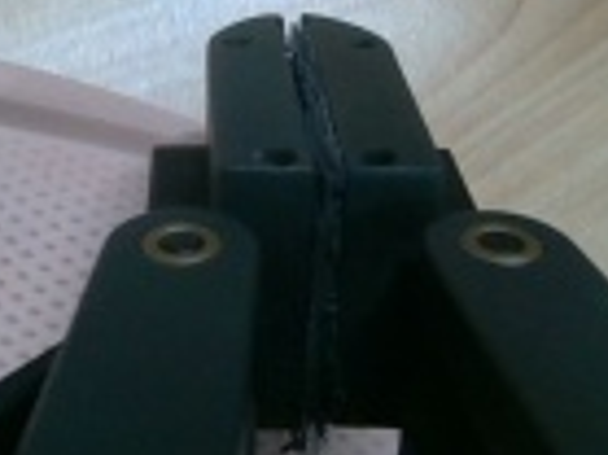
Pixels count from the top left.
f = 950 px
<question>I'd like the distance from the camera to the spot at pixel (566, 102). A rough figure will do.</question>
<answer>0.16 meters</answer>
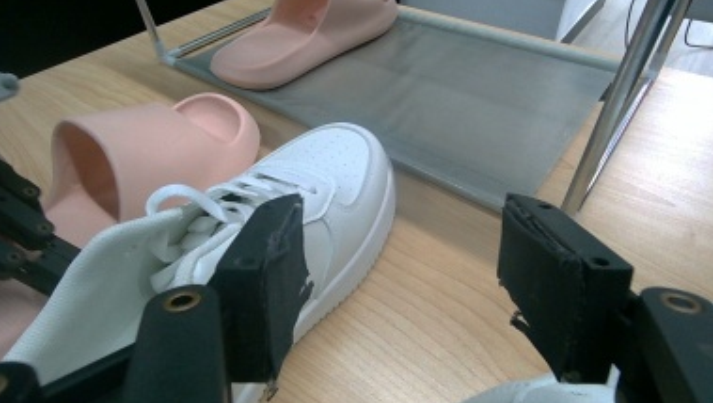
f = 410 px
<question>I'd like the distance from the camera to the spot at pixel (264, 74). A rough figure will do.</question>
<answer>0.41 meters</answer>
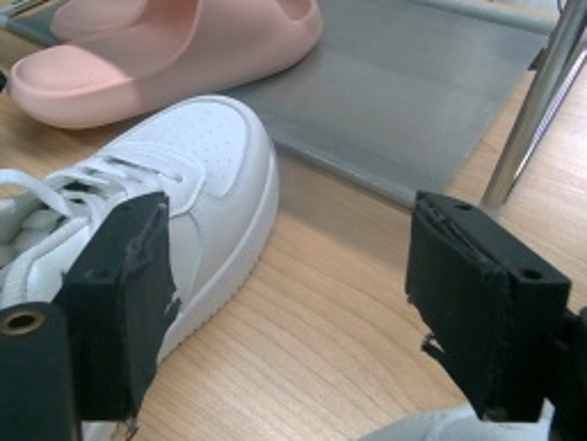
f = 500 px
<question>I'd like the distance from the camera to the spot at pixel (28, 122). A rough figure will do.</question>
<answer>0.35 meters</answer>
